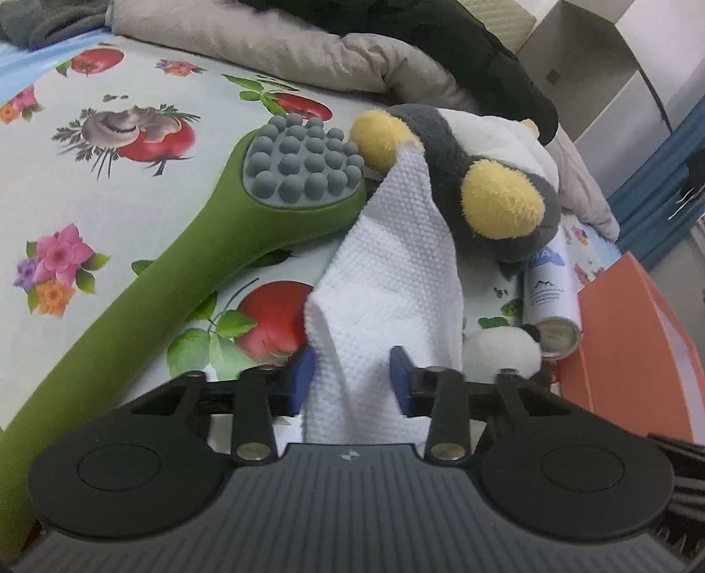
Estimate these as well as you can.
- Is the spot at (133, 360) nearer the camera than the penguin plush near (484, 176) is? Write 1 for yes and 0 for no.
= 1
- The spot at (395, 107) is it farther from camera than the white paper towel near (396, 247)? Write 1 for yes and 0 for no.
= 1
- The spot at (252, 340) closer than 0.2 meters to the lens? Write 1 for yes and 0 for no.
= 1
- How far back from the lens is the spot at (410, 72)? Measure in m. Just the number.
= 0.370
